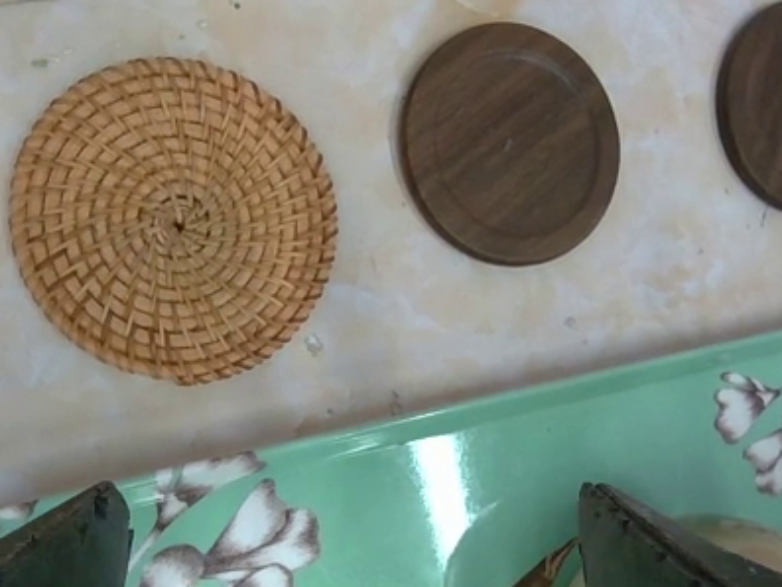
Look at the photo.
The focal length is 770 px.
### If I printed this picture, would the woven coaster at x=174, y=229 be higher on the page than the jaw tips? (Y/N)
Y

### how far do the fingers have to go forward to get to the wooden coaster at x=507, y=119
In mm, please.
About 185 millimetres

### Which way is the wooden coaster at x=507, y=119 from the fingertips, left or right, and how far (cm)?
5.6 centimetres right

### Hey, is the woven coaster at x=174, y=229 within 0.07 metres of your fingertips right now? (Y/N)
N

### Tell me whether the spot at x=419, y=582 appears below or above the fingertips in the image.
Below

